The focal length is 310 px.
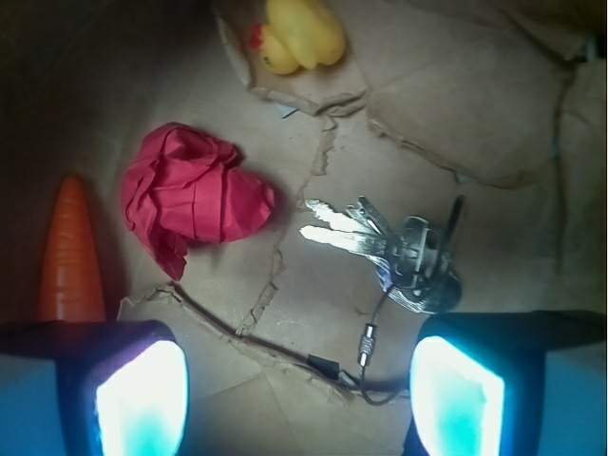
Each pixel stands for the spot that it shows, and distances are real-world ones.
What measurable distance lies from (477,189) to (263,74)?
0.327 ft

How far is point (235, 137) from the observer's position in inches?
5.50

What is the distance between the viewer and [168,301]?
5.64 inches

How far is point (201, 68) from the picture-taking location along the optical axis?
0.138 m

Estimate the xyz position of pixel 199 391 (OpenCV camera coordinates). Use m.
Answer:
(-0.042, 0.074, 0.143)

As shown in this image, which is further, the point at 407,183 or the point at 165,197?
the point at 407,183

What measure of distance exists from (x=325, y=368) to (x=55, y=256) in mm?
123

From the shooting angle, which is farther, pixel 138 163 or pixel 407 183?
pixel 407 183

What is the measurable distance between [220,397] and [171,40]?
0.538ft

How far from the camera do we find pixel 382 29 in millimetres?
126

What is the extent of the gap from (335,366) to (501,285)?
7.7cm

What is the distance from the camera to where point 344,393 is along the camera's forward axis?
12.8 cm

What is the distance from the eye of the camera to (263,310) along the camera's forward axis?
0.139 meters

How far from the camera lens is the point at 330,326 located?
135 mm

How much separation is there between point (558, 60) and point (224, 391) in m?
0.197

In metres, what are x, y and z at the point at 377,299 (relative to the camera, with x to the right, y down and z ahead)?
(0.037, 0.028, 0.132)

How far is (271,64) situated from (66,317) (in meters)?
0.131

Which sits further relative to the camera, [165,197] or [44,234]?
[44,234]

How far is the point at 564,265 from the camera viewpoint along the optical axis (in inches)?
4.44

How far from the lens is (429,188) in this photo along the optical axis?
12.8cm

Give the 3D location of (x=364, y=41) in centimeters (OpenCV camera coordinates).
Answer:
(3.1, -8.0, 12.7)
